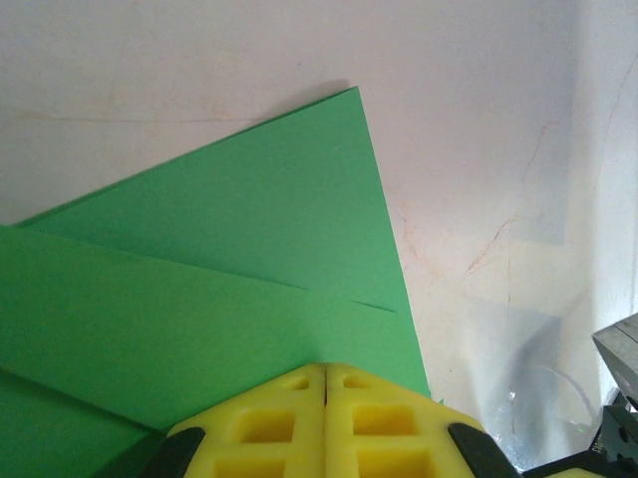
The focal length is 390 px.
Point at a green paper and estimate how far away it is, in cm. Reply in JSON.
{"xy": [150, 339], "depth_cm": 6.3}
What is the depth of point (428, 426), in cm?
6.4
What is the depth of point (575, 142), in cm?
20.9
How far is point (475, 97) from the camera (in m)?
0.13
